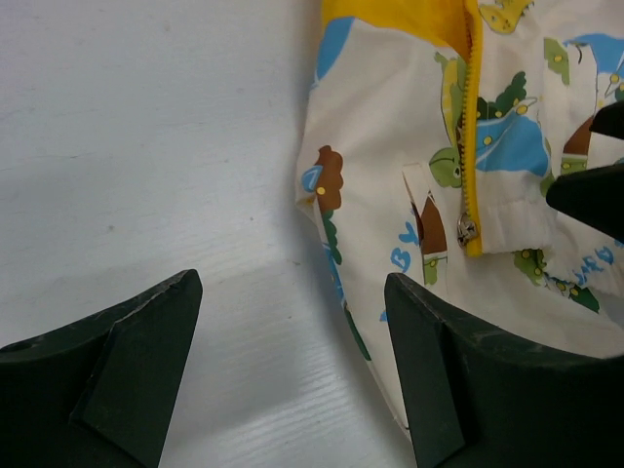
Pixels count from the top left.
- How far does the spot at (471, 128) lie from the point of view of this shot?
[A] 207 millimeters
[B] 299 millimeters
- [A]
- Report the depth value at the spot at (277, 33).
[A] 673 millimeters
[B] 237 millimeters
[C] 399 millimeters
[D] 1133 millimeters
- [B]
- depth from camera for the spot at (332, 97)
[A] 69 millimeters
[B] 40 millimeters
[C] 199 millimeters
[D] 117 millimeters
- [C]
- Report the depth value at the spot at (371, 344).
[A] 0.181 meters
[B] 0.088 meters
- [A]
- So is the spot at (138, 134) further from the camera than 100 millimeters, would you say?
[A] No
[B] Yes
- [B]
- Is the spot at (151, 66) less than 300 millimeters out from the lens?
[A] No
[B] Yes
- [B]
